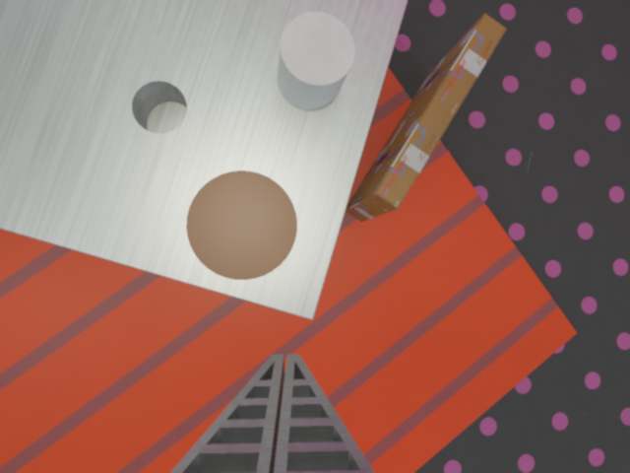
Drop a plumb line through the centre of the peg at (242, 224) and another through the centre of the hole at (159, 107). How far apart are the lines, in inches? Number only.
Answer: 2.7
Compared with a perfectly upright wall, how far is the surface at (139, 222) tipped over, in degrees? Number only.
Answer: 90
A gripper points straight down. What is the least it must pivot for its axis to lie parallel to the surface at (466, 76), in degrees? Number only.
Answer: 90
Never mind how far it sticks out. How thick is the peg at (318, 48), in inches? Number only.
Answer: 1.2
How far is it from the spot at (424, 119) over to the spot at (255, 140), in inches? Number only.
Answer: 3.1
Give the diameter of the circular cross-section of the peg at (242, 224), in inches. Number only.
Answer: 2.0
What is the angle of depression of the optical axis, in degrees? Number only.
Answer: 82
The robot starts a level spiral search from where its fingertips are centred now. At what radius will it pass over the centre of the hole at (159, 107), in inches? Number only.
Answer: 4.7
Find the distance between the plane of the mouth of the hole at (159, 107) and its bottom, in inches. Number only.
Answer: 1.1
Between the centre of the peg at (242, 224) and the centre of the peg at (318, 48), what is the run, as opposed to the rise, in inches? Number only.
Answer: 3.1
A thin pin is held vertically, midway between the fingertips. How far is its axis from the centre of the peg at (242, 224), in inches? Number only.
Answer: 2.1
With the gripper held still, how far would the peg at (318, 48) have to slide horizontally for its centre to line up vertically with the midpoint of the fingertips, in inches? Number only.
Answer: 4.8
